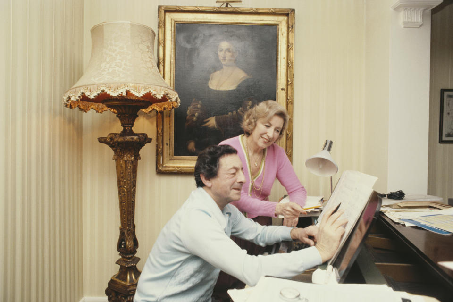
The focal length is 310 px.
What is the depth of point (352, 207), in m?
1.147
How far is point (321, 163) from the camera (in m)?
2.035
